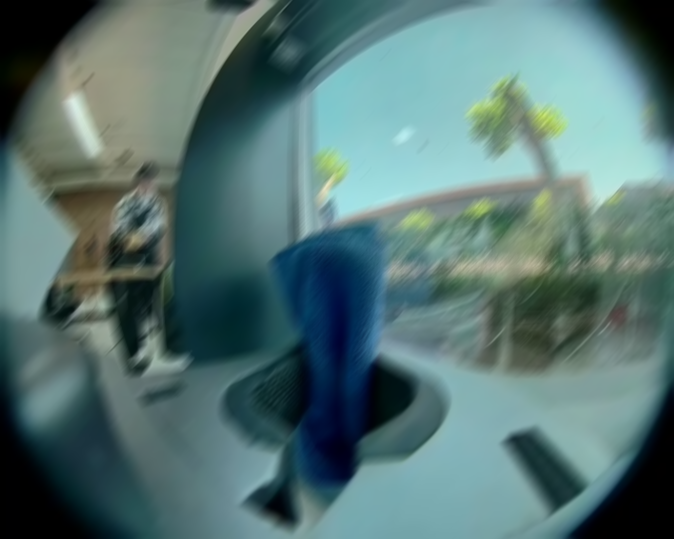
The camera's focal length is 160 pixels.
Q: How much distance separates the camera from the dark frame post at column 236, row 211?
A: 4.8 in
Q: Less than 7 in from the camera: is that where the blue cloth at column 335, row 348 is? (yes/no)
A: yes
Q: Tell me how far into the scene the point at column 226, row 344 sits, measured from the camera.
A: 4.4 in
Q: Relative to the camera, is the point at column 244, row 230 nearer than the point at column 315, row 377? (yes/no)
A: no
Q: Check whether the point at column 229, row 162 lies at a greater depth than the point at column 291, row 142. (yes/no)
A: no
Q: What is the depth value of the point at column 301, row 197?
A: 6.7 in
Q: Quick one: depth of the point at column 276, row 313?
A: 5.8 in
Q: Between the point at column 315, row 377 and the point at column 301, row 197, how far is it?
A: 6.7 in
